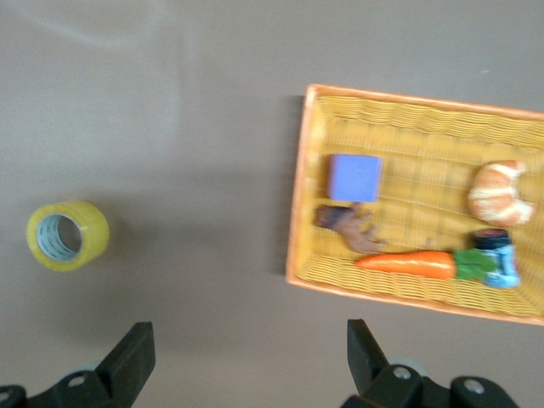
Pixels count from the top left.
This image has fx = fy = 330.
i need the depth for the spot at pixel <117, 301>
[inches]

About 22.7 in from the camera.

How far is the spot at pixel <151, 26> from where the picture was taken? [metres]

Looks like 0.503 m.

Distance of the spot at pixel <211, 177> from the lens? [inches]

Around 20.9 in.

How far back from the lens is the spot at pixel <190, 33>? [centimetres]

It's 50.0 cm away.

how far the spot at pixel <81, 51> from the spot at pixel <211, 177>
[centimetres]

Just about 28.6 cm.

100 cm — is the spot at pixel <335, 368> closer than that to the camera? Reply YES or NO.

YES

